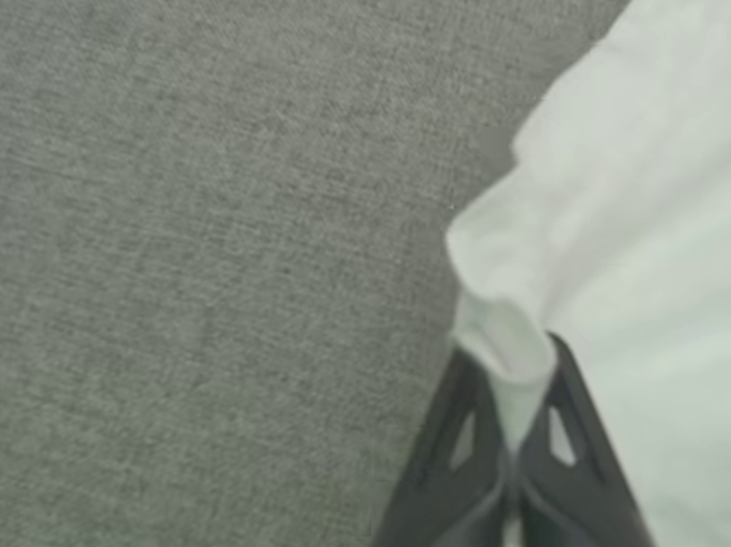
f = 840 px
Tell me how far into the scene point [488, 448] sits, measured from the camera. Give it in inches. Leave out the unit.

3.2

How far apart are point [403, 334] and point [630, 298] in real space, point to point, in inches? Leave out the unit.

1.5

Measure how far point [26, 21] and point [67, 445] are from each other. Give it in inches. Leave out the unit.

3.1

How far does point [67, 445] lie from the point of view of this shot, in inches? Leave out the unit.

5.1

